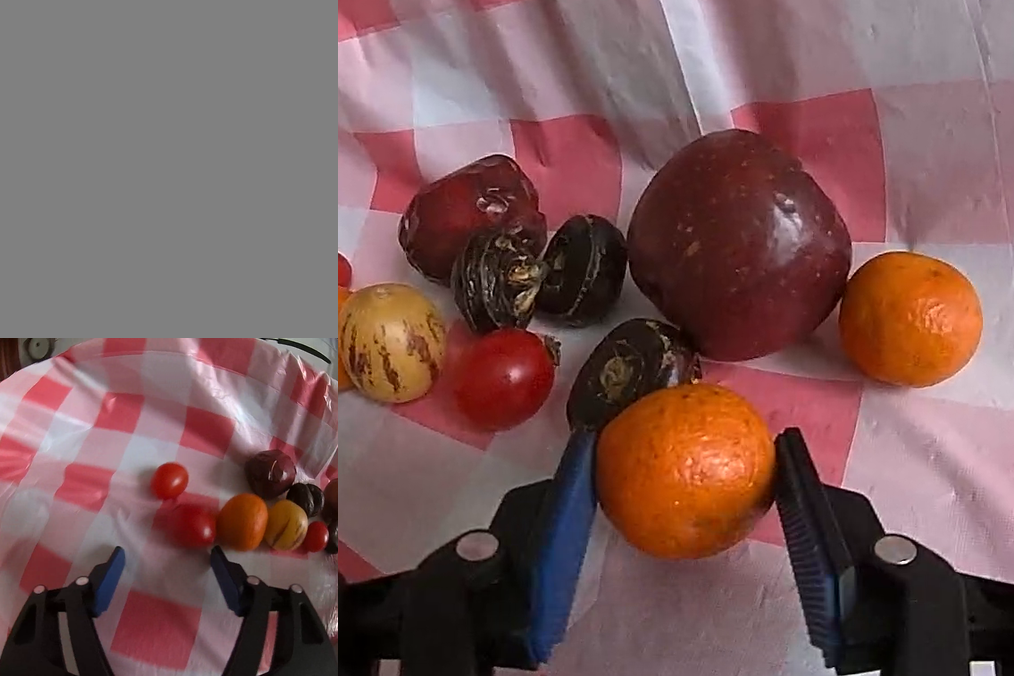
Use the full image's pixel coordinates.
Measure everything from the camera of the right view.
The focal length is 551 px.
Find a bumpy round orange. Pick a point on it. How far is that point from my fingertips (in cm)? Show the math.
Where the fingertips would meet: pixel (690, 461), depth ≈ 12.9 cm
Bumpy round orange: pixel (684, 469), depth ≈ 10.1 cm
Forward = object depth − fingertip depth = 10.1 − 12.9 = -2.8 cm
Right of the fingertips ≈ -0.1 cm
Down from the fingertips ≈ -0.6 cm
Straight-line distance = √(forward² + right² + down²) = √((-2.8)² + (-0.1)² + (-0.6)²) = 2.9 cm
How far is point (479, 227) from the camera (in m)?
0.20
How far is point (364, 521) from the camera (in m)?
0.16
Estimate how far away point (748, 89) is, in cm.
18.4
